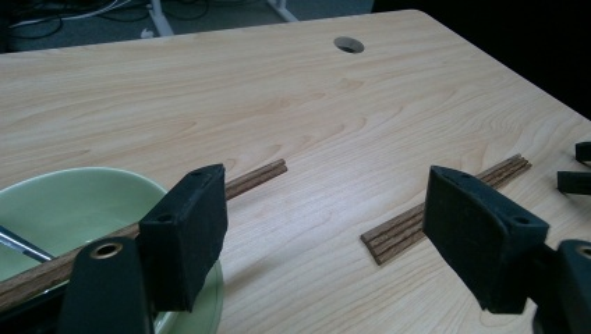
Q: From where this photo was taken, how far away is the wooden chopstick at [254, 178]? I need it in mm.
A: 188 millimetres.
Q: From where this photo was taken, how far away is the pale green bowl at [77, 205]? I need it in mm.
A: 188 millimetres.
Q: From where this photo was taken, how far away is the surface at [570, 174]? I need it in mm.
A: 324 millimetres.
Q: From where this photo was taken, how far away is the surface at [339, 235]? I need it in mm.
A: 259 millimetres.
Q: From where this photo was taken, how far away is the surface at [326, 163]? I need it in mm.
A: 309 millimetres.
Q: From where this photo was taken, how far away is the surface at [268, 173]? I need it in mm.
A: 193 millimetres.
